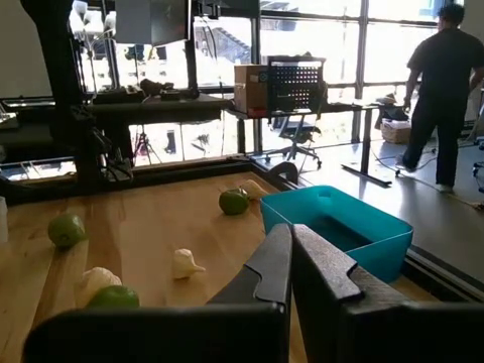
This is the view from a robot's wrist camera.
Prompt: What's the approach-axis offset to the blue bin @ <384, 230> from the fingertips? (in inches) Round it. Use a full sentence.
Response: Moving straight along its axis, the tool tip reaches the level of the blue bin @ <384, 230> after 11 in.

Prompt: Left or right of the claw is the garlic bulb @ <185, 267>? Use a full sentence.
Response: To line up with the garlic bulb @ <185, 267>, the gripper must shift left.

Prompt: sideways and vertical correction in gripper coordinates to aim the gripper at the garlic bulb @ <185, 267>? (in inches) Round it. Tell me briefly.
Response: Move 4 in left and 7 in down.

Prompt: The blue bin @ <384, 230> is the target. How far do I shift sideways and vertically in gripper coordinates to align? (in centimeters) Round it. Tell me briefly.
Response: It's 14 cm right and 15 cm down.

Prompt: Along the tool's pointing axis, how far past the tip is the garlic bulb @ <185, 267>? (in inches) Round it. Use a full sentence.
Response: For the fingertips to be even with the garlic bulb @ <185, 267>, the arm must advance 9 in.

